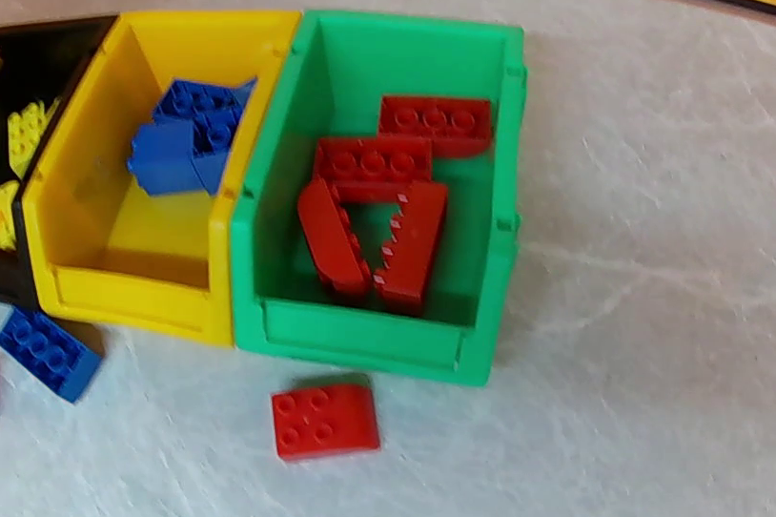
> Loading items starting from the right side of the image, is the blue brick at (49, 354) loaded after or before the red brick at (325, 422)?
After.
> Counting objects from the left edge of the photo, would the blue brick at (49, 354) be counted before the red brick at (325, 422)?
Yes.
